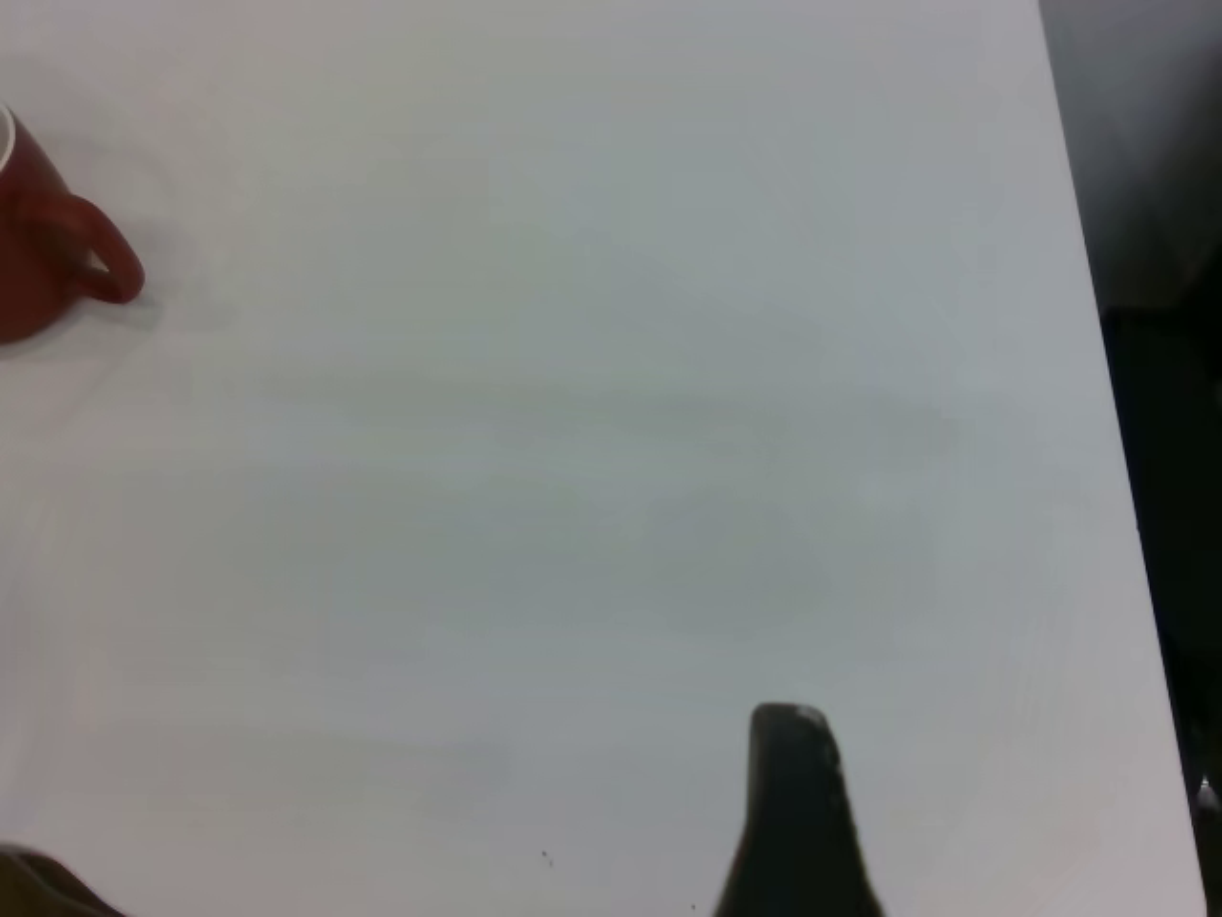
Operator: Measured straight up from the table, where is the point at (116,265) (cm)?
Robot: 4.0cm
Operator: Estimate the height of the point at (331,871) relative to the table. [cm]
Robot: 0.0cm
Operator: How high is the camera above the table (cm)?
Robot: 46.5cm
